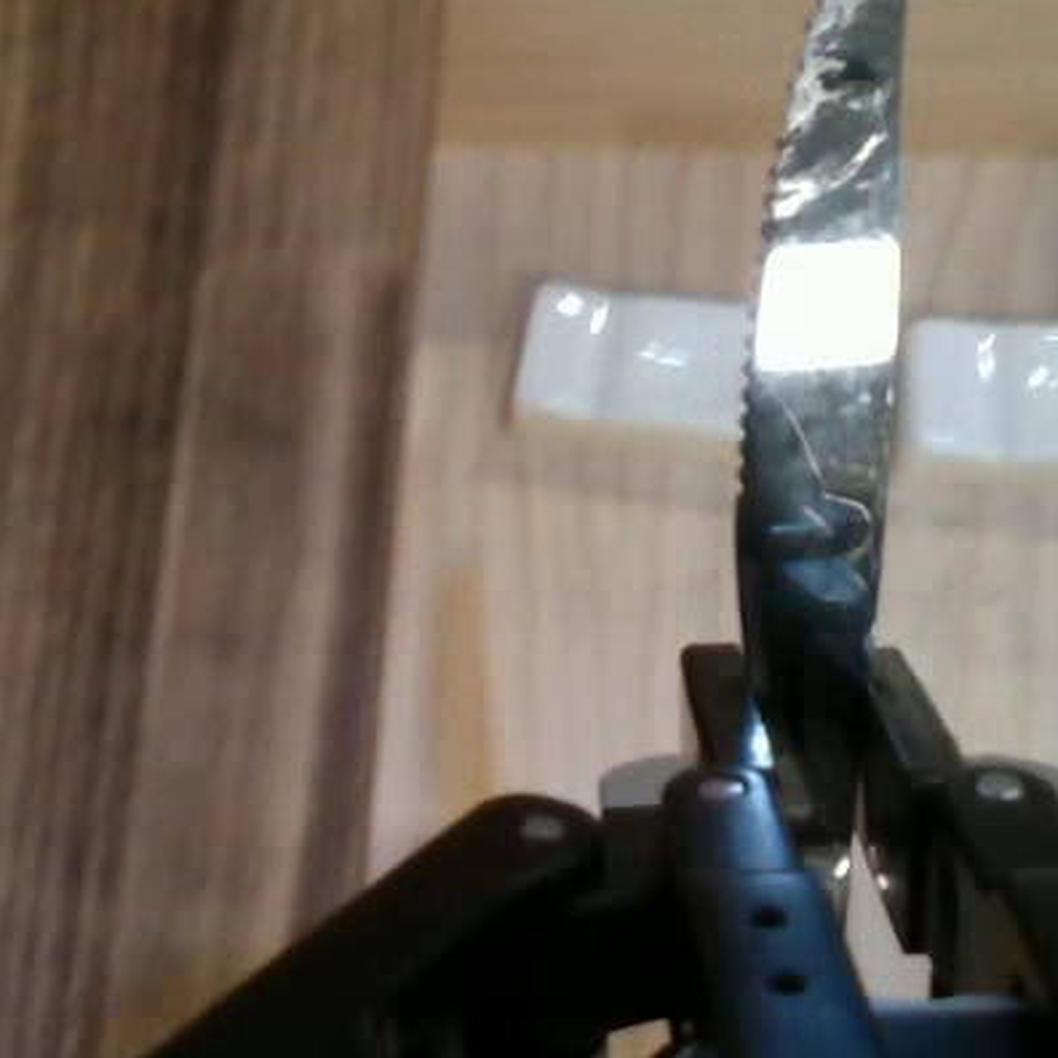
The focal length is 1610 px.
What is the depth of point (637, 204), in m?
0.489
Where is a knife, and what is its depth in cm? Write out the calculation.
Pixel: (821, 348)
Edge pixels: (753, 346), (897, 356)
Span in the image = √((897 − 753)² + (356 − 346)²) = 144 px
Physical span ≈ 1.4 cm
Depth = focal length × physical span ÷ span in the image = 1610 × 1.4 ÷ 144 = 15.7 cm
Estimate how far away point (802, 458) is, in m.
0.162
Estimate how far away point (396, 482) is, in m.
0.363
